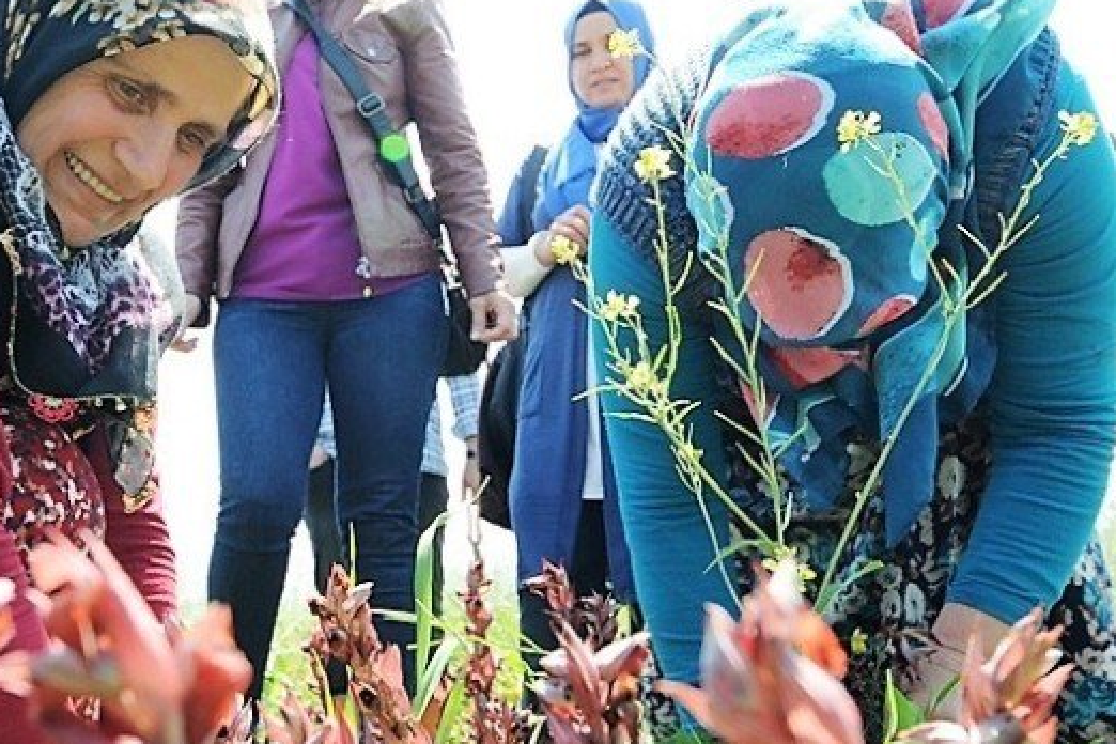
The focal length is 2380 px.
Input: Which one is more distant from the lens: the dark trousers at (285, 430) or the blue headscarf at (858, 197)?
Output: dark trousers
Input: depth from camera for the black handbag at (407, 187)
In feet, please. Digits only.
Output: 12
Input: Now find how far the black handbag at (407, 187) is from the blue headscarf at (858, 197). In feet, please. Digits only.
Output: 4
